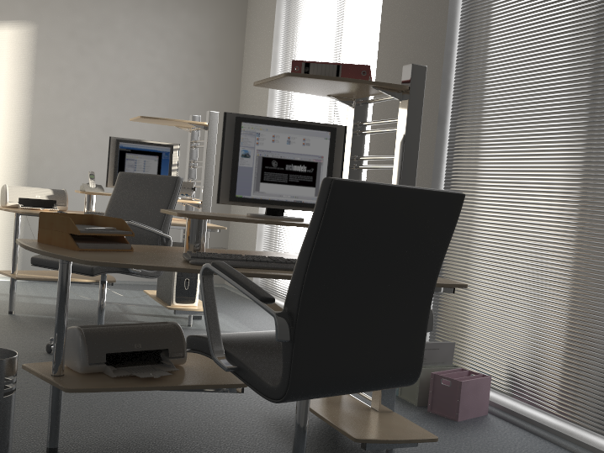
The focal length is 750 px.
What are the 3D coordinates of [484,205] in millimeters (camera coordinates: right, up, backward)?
(981, 113, -3977)

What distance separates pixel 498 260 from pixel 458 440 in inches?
41.4

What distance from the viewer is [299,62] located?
305 cm

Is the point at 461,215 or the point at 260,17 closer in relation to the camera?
the point at 461,215

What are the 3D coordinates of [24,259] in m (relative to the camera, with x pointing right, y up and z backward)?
(-2.53, -0.30, -6.88)

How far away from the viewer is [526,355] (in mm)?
3609

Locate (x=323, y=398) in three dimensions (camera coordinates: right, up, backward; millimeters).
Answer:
(92, -739, -3185)

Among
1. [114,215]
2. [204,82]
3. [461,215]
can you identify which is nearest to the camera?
[461,215]

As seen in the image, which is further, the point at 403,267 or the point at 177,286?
the point at 177,286

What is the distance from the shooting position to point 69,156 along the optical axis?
697 cm

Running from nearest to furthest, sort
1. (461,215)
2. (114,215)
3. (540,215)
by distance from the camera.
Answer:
(540,215) → (461,215) → (114,215)

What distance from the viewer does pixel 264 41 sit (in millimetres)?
7047

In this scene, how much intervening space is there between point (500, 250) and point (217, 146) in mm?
4237

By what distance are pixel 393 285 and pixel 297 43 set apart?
15.9 ft

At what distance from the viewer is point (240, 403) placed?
349 centimetres

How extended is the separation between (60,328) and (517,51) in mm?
2604

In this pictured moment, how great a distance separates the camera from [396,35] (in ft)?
15.8

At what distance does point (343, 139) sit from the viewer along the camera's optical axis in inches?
124

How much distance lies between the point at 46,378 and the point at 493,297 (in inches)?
89.1

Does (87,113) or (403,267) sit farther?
(87,113)

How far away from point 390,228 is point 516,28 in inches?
91.5

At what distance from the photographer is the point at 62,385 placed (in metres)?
2.56

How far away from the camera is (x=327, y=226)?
5.98 ft
